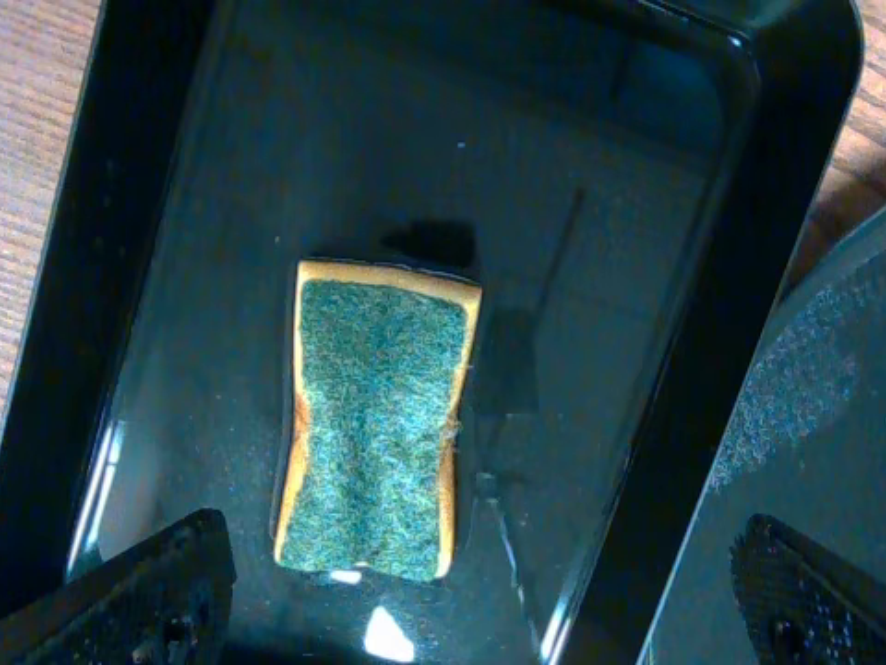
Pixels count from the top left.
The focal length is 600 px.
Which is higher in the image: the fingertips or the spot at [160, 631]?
The fingertips.

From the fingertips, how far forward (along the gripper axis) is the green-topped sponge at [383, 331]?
0.082 metres.

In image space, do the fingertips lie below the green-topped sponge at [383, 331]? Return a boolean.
True.

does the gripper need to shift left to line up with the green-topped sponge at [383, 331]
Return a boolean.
True

